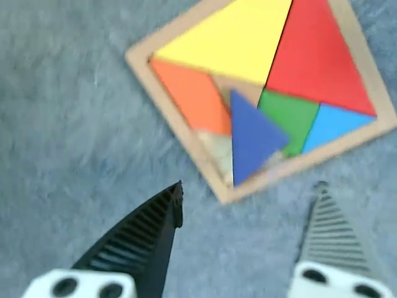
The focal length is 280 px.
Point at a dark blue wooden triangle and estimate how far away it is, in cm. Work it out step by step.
Pixel: (254, 139)
Edge pixels: (232, 137), (287, 135)
Apparent span = √((287 − 232)² + (137 − 135)²) = 55 px
True span ≈ 3.4 cm
Depth = focal length × true span ÷ apparent span = 280 × 3.4 ÷ 55 = 17.3 cm
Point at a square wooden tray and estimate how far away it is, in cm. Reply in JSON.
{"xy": [187, 133], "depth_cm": 18.0}
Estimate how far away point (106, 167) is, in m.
0.201
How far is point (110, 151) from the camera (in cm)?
19.6
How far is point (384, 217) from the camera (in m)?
0.198
